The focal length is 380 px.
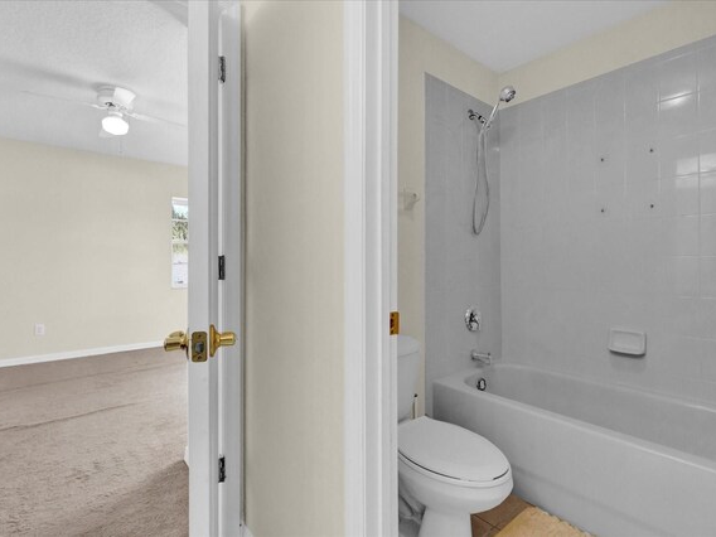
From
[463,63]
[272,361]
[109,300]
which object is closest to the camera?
[272,361]

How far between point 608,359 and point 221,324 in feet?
6.86

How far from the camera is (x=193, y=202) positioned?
0.94 meters

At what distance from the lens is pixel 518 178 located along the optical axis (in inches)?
99.0

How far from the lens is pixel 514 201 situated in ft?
8.33

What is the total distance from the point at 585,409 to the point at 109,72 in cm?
371

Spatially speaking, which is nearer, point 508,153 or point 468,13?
point 468,13

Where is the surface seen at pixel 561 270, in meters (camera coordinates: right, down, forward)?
(1.26, 0.01, 2.33)

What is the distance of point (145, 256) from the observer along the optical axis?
196 inches

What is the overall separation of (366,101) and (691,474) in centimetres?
157

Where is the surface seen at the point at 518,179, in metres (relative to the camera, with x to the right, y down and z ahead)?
(1.08, -0.59, 2.52)

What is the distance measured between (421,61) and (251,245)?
4.83 ft

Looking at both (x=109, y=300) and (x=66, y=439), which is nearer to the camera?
(x=66, y=439)

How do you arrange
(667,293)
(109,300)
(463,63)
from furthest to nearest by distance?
1. (109,300)
2. (463,63)
3. (667,293)

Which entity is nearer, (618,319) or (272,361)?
(272,361)

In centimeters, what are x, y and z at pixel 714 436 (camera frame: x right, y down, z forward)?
(166, 78, 173)

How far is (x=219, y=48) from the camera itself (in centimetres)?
124

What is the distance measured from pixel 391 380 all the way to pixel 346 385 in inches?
4.1

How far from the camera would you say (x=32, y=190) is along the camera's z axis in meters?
4.23

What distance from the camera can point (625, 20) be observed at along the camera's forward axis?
6.71ft

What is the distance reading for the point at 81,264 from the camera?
4528mm

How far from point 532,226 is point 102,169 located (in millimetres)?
4792

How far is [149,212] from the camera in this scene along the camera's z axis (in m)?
4.98
